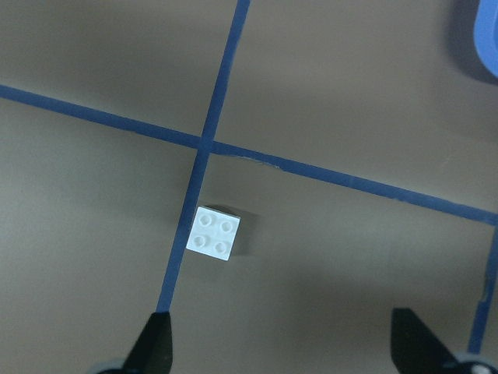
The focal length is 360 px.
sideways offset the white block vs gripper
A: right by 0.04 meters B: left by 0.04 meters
B
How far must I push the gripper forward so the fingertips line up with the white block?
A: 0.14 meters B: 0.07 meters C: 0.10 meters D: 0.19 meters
C
